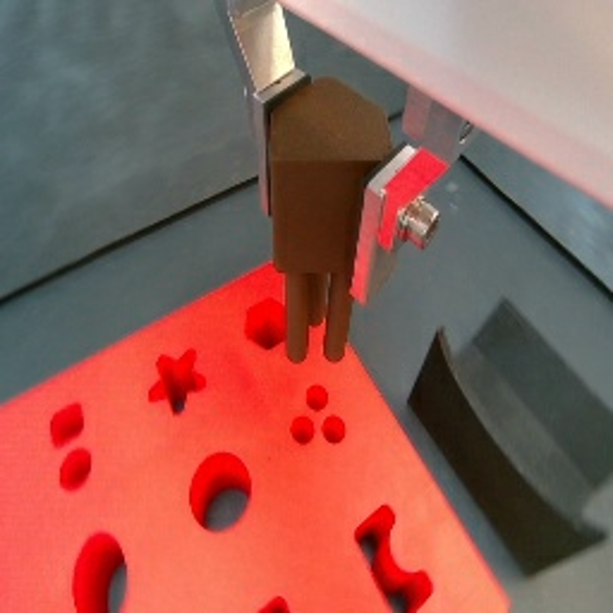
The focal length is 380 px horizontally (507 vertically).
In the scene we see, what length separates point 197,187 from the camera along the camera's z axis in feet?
1.294

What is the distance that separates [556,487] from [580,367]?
0.103 metres

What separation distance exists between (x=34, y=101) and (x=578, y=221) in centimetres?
52.4

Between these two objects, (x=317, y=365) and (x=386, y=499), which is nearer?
(x=386, y=499)

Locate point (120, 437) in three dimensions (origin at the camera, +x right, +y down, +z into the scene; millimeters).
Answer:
(-109, 59, 229)

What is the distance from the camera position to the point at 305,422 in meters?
0.244

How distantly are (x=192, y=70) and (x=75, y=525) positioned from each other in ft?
1.070

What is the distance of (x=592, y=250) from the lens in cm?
37.1

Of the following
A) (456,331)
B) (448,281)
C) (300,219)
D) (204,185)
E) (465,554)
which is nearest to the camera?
(300,219)

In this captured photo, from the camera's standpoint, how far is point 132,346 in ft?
0.850

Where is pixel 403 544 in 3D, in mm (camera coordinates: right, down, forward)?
(58, 98, 207)

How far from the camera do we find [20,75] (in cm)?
32.1

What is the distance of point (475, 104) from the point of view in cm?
6.6

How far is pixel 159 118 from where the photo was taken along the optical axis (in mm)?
372

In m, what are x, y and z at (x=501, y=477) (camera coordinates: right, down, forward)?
(0.128, 0.080, 0.236)

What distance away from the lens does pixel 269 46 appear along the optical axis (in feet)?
0.425

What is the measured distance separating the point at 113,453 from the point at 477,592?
21.4cm

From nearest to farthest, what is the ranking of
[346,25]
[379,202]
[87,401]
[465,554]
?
[346,25]
[379,202]
[465,554]
[87,401]

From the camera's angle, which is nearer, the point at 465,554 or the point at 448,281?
the point at 465,554

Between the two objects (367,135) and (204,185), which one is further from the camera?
(204,185)

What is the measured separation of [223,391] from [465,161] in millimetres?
380

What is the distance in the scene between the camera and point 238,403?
243 mm

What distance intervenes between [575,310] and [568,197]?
0.298ft
